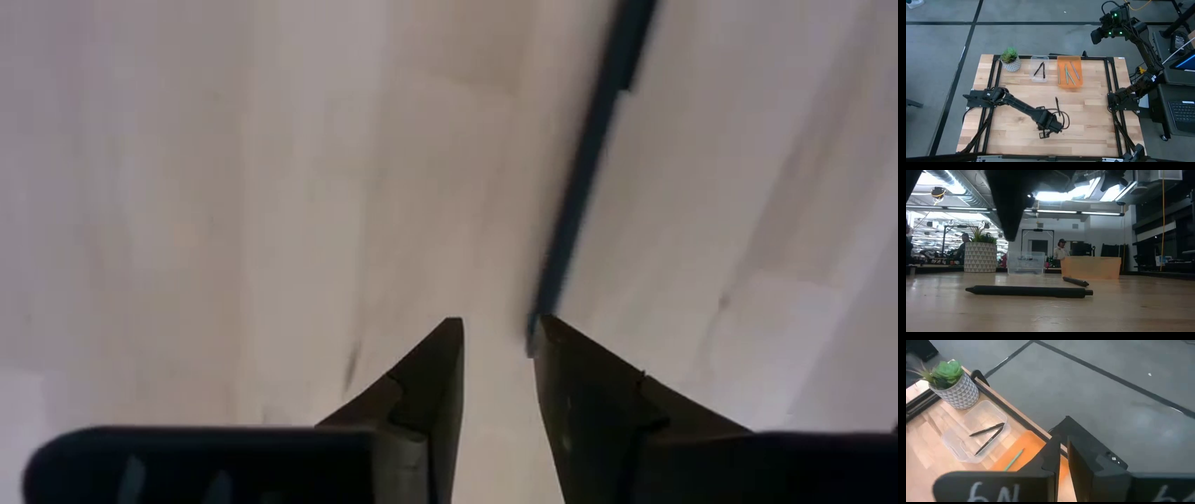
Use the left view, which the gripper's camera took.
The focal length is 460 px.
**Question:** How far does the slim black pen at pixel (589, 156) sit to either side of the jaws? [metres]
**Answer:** Close to 0.038 m right.

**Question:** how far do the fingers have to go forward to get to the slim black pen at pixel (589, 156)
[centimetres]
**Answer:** 6.5 cm.

